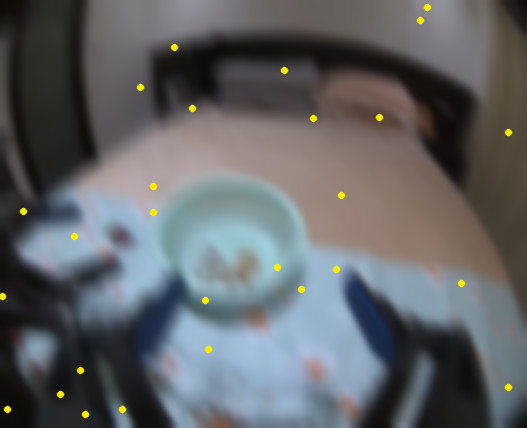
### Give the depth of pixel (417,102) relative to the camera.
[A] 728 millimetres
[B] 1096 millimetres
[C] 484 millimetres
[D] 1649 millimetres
B

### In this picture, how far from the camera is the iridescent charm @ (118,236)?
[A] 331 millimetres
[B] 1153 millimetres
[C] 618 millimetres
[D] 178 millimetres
A

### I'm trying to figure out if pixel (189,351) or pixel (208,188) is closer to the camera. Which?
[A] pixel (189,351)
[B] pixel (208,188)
A

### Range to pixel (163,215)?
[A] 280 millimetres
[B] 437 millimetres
A

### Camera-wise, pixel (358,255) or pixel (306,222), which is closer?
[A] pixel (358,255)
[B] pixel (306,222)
A

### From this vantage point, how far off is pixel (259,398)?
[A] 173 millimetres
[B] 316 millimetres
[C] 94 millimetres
A

